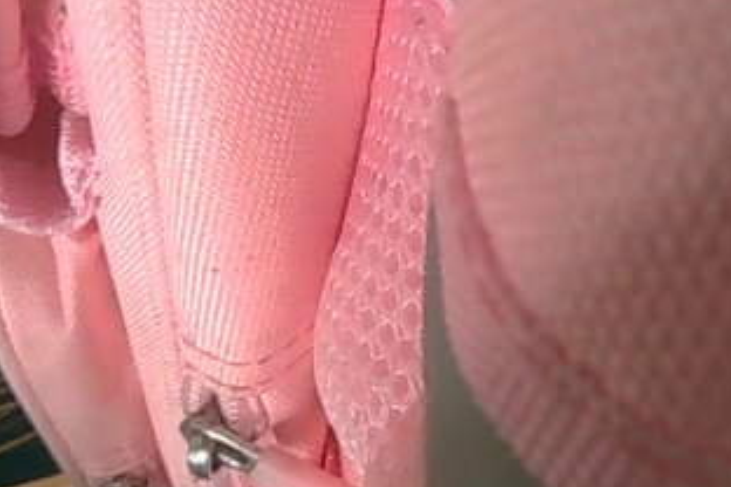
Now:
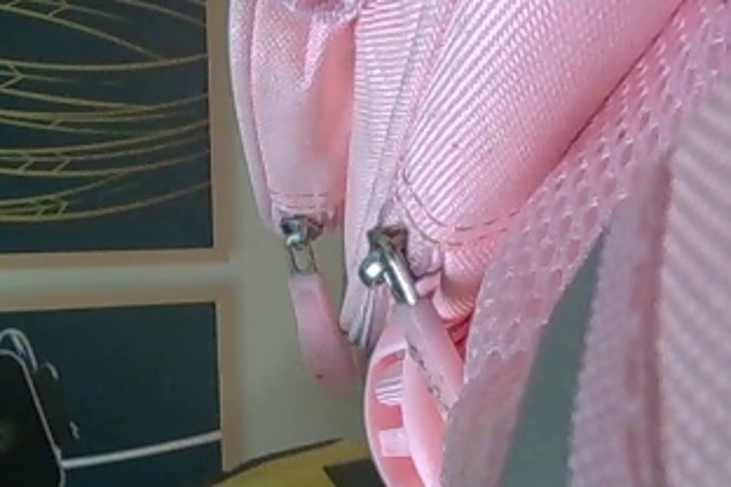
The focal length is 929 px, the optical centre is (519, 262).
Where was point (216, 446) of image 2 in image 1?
out of view
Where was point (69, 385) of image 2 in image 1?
out of view
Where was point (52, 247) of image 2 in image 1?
out of view
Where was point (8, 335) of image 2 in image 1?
out of view
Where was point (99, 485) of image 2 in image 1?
out of view
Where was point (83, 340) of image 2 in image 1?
out of view
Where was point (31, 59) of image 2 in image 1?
out of view
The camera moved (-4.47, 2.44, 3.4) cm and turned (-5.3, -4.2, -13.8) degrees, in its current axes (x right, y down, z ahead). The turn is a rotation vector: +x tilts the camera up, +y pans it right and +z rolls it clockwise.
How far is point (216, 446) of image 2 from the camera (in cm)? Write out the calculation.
In image 1: out of view, so can't triangulate
Estimated depth ≈ 73.3 cm
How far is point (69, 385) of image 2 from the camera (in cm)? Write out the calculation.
In image 1: out of view, so can't triangulate
Estimated depth ≈ 69.7 cm
